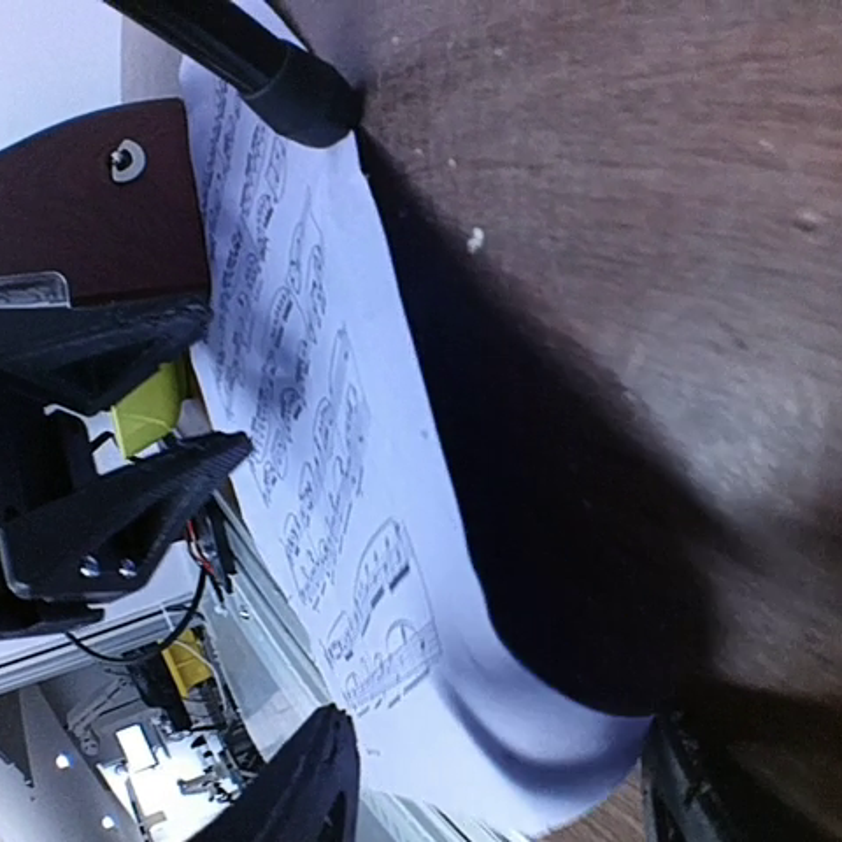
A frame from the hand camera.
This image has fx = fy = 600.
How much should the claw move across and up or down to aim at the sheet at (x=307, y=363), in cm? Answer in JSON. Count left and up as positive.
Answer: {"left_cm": 5.5, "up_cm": 3.4}
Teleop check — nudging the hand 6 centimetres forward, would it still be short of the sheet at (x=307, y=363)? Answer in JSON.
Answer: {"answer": true}
